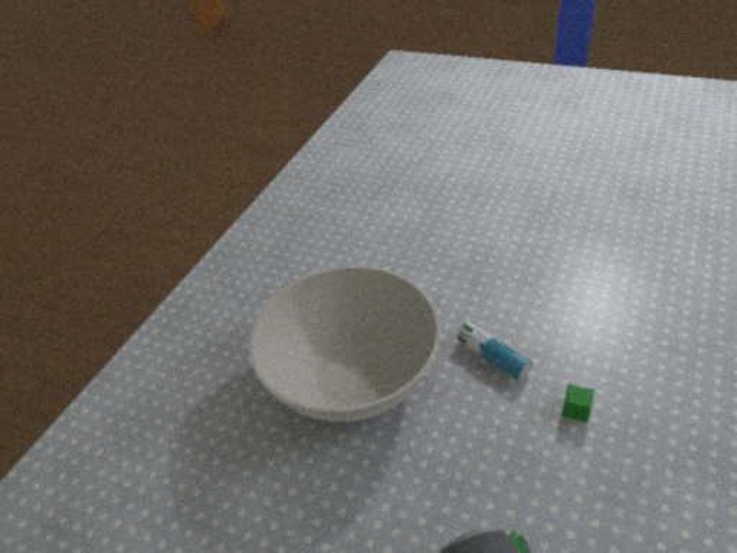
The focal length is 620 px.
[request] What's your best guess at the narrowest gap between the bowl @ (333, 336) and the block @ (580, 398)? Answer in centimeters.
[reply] 11.1 centimetres
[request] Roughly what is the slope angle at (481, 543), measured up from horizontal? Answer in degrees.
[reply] 2 degrees
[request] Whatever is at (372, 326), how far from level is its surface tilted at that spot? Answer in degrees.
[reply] 41 degrees
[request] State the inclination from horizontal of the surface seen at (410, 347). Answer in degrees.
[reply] 47 degrees
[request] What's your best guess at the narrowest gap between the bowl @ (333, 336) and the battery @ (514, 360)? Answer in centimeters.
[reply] 3.7 centimetres
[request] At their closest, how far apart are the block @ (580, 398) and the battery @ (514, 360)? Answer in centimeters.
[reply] 3.7 centimetres
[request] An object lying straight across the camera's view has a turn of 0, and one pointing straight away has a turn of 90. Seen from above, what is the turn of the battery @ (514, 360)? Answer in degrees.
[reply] 47 degrees
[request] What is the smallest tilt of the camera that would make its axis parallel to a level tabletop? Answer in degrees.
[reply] 43 degrees
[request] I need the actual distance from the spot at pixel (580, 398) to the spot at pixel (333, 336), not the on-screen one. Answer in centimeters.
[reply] 23.1 centimetres
